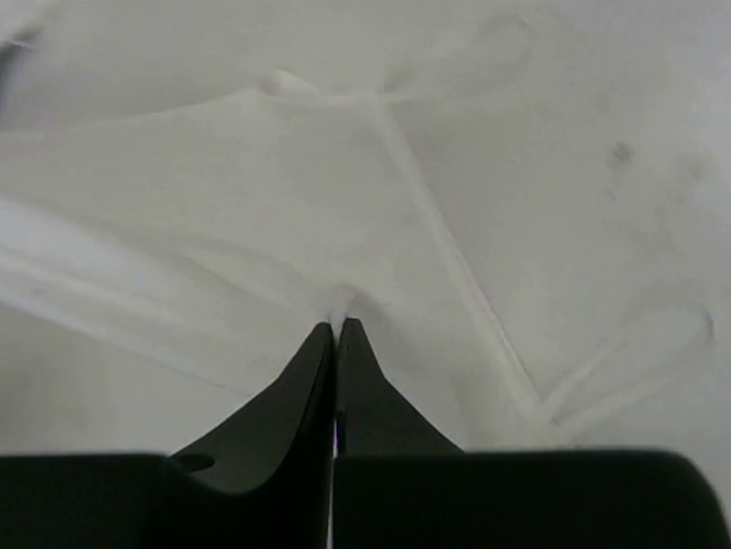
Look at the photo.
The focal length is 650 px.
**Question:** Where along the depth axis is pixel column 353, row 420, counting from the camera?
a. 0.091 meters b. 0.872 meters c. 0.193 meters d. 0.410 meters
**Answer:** a.

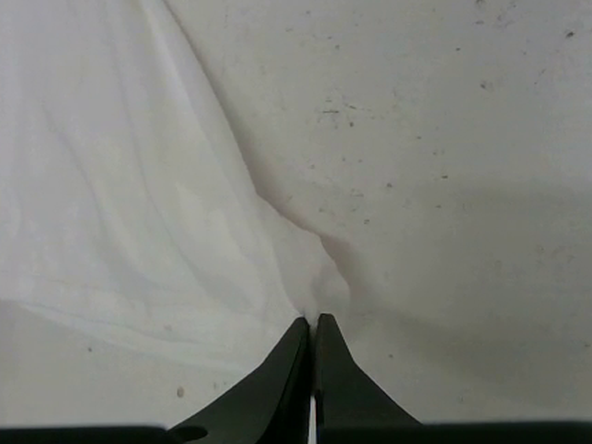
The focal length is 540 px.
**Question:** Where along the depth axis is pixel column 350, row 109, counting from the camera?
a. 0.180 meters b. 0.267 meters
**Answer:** a.

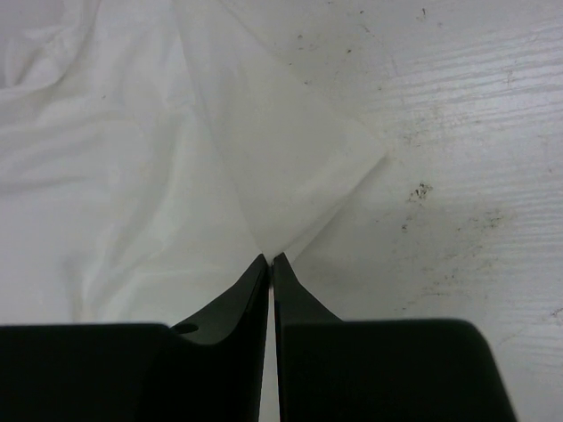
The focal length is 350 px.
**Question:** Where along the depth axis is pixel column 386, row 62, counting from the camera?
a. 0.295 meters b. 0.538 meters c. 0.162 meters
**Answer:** c.

